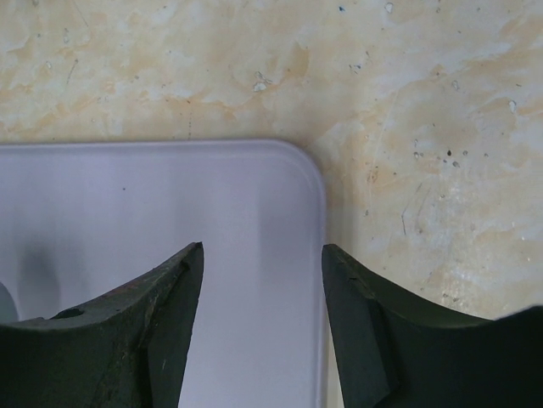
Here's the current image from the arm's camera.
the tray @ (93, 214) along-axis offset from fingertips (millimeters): 72
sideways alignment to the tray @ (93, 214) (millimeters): left 127
